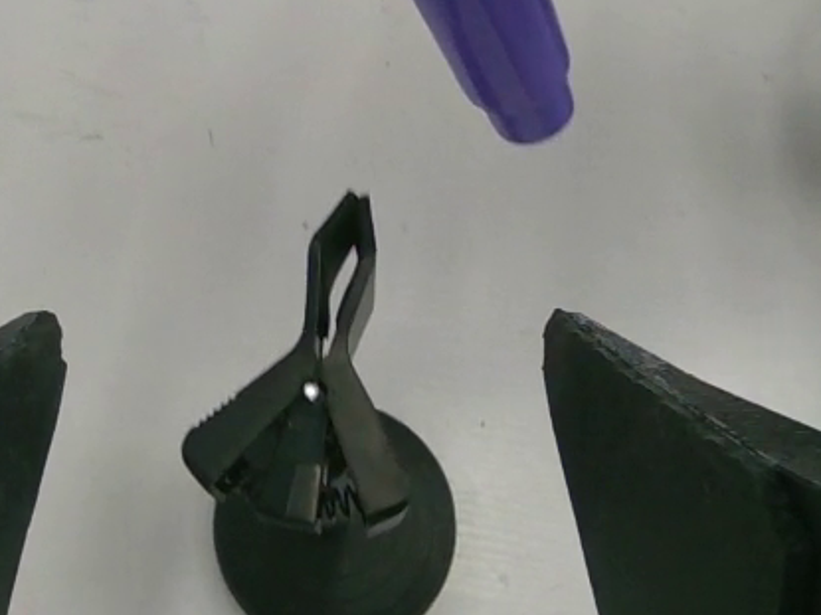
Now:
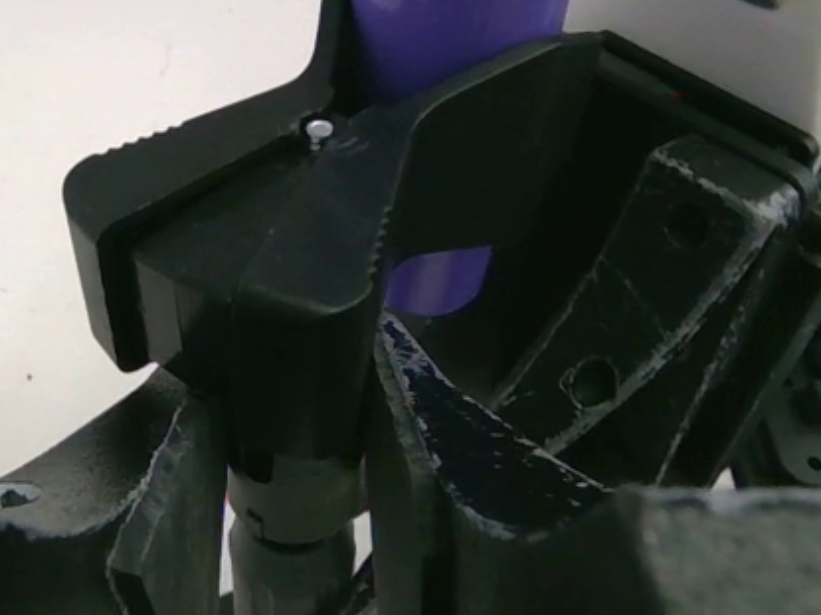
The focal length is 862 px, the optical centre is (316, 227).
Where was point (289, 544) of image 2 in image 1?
moved
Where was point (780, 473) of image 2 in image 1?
out of view
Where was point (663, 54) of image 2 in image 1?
moved
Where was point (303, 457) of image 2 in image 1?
moved
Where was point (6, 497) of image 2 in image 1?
on the gripper
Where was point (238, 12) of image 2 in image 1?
out of view
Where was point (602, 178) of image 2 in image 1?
moved
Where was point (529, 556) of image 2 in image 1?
on the gripper
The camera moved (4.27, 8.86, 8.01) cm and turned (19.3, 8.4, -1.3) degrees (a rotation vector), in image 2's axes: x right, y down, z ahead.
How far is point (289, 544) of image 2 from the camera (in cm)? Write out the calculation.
In image 1: it moved, so can't triangulate
Depth by eye ≈ 13.5 cm
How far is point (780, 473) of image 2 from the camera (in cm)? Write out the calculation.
In image 1: out of view, so can't triangulate
Depth by eye ≈ 34.3 cm
